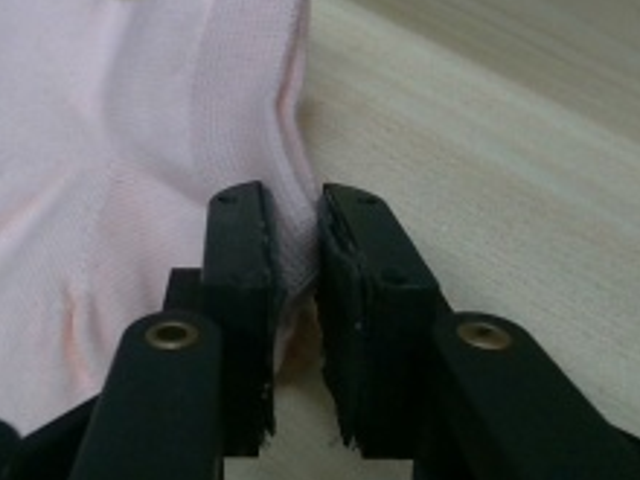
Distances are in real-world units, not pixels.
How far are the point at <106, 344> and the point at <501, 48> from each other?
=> The distance separating the point at <106, 344> and the point at <501, 48> is roughly 10.5 cm.
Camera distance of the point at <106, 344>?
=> The z-distance from the camera to the point at <106, 344> is 9.4 cm.
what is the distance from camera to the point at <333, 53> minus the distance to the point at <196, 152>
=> Subtracting the depth of the point at <196, 152> from that of the point at <333, 53> gives 3.5 cm.
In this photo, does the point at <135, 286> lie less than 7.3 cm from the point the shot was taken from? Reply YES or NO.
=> NO
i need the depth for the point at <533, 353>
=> In camera coordinates, the point at <533, 353> has a depth of 7.0 cm.
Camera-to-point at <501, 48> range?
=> The point at <501, 48> lies at roughly 14.3 cm from the camera.
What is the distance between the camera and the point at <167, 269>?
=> The point at <167, 269> lies at roughly 9.9 cm from the camera.
